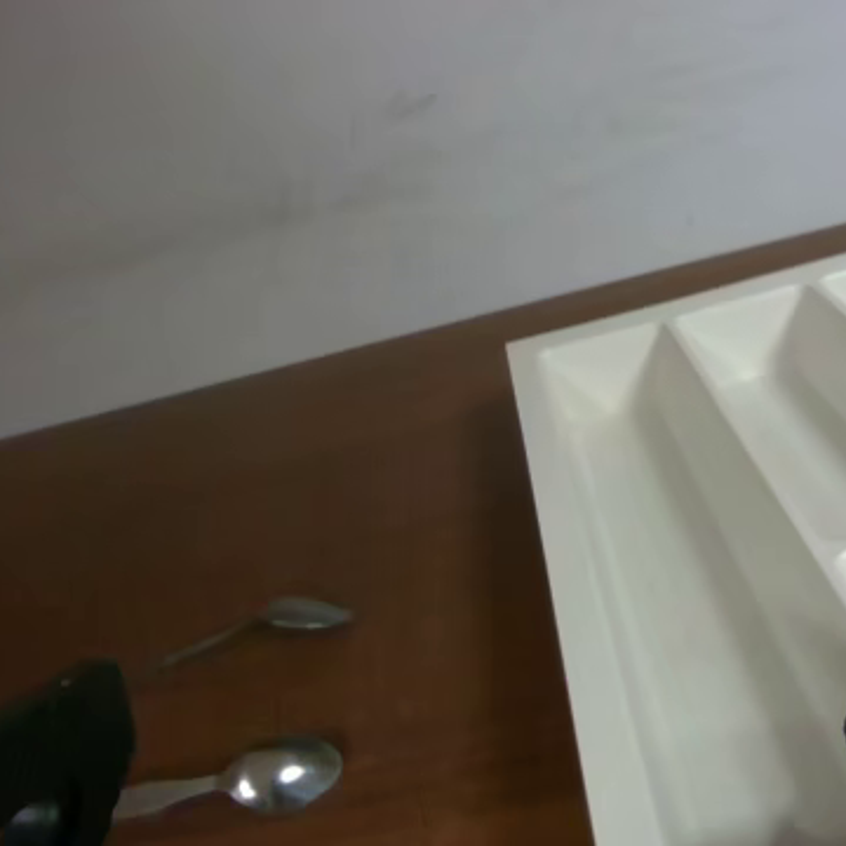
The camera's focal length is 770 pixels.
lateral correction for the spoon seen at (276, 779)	Left
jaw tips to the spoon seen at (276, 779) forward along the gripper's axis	12 centimetres
